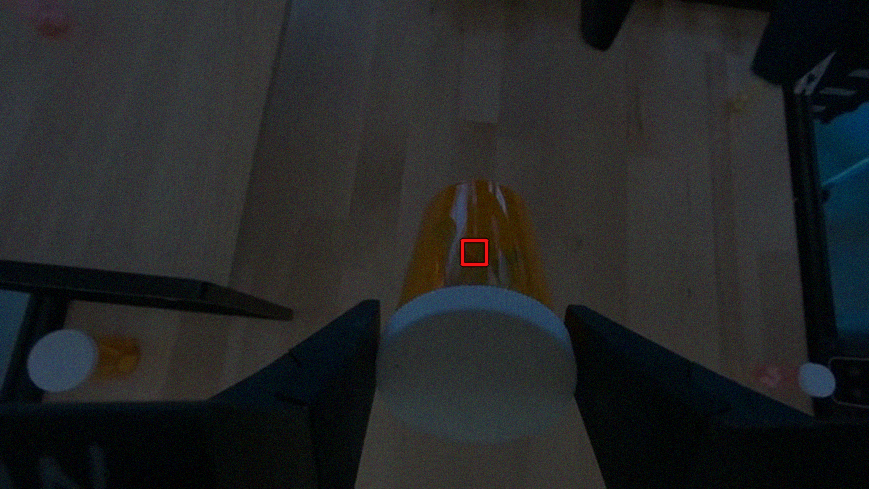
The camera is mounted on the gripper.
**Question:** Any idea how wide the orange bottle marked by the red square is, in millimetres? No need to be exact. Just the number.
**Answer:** 36

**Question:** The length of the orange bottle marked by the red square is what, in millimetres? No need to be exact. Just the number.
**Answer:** 76

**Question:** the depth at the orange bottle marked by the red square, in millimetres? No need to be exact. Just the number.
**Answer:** 112

